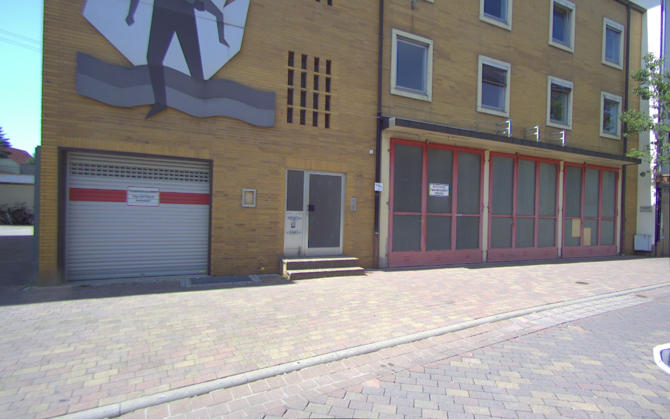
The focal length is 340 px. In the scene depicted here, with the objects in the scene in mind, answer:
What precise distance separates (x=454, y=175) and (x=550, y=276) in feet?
11.9

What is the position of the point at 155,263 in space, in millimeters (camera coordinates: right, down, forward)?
(-3853, 1038, 7256)

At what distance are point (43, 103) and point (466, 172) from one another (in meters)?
10.3

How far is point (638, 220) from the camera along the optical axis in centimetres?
1477

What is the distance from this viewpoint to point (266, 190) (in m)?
7.95

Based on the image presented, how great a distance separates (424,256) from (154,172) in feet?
23.7

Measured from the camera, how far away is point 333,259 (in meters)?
8.12

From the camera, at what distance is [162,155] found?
701cm

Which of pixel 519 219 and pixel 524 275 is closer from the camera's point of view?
pixel 524 275

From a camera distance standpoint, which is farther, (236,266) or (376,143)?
(376,143)

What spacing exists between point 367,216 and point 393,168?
1.48 meters

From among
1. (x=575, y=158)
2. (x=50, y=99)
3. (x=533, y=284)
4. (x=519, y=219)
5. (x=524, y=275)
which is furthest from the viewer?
(x=575, y=158)

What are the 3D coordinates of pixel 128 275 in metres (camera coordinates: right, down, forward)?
(-4.28, 1.26, 7.05)

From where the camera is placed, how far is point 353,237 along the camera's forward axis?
8.98m

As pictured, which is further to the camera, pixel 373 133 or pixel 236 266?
pixel 373 133

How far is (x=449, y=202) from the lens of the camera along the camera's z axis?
1032 centimetres

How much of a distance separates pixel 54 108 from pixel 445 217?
9572mm

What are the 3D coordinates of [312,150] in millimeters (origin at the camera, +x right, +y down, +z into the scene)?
(-614, -1450, 8428)

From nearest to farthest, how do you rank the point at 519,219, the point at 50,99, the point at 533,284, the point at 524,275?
the point at 50,99 < the point at 533,284 < the point at 524,275 < the point at 519,219

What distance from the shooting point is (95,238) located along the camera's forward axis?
6.81m

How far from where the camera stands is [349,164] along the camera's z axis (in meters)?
8.89

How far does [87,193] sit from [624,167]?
62.1 feet

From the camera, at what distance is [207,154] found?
7.41 metres
